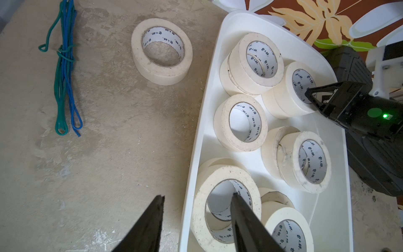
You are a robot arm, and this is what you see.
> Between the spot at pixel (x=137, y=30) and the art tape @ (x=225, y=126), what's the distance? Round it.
9 inches.
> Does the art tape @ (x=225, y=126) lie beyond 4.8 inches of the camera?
Yes.
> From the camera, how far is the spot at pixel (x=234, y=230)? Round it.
3 inches.
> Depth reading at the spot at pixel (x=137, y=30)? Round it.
10 inches.
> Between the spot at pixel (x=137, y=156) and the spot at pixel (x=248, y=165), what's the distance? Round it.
9 inches.
